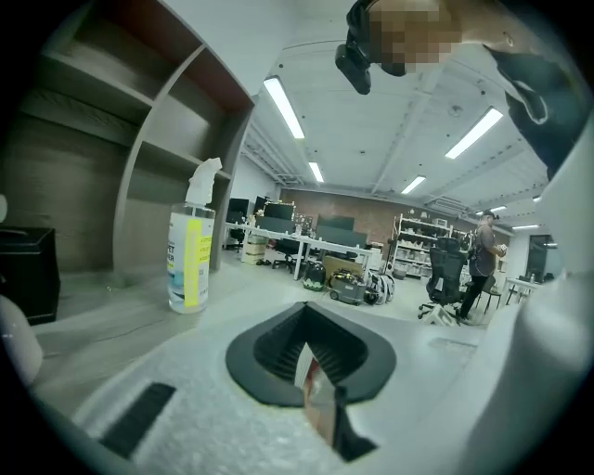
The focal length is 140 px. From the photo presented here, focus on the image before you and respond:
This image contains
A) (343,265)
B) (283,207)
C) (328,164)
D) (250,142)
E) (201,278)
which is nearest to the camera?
(201,278)

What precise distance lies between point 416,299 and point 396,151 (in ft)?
9.14

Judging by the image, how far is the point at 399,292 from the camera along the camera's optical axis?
2.38 meters

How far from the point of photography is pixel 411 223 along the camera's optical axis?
3735 mm

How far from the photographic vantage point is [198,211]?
0.17 metres

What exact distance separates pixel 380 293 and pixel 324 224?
1.38 metres

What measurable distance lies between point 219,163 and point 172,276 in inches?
6.98

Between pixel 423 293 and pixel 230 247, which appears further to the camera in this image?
pixel 230 247

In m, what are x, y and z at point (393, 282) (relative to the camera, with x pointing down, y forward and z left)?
(0.757, 1.976, -1.528)

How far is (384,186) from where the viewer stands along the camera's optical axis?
13.089 feet

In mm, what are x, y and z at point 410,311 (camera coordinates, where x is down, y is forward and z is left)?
(1120, 1611, -1657)

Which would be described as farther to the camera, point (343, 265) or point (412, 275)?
point (412, 275)

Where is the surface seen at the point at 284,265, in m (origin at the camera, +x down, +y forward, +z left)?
(0.654, 3.033, 0.324)

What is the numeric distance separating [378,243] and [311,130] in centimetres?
371.6

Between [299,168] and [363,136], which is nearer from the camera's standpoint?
[363,136]

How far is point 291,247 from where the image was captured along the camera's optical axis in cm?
275.0

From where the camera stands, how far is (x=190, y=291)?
0.17 meters

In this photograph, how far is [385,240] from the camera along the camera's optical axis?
165.35 inches

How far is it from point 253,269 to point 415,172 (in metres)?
4.28

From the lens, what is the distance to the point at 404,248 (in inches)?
149.32

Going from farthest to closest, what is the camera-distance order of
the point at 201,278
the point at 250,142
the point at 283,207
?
the point at 250,142
the point at 283,207
the point at 201,278

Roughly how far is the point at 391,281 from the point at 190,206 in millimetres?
2537

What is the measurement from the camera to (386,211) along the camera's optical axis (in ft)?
13.56
